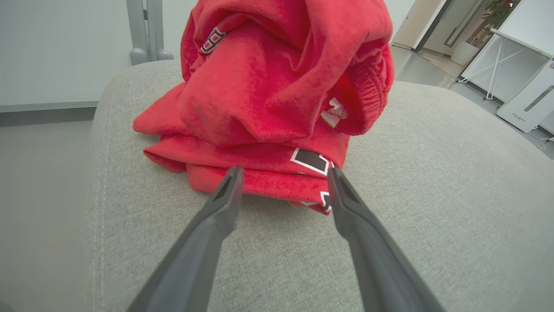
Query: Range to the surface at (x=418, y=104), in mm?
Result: The depth is 456 millimetres.
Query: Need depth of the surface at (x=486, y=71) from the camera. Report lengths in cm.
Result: Roughly 255.0 centimetres.
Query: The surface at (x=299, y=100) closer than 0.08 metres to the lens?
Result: No.
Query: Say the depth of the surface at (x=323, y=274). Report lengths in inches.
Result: The depth is 6.1 inches.
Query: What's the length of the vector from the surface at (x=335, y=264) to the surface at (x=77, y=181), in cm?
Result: Best guess: 61.8 centimetres.
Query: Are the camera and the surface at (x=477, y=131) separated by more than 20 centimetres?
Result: Yes.
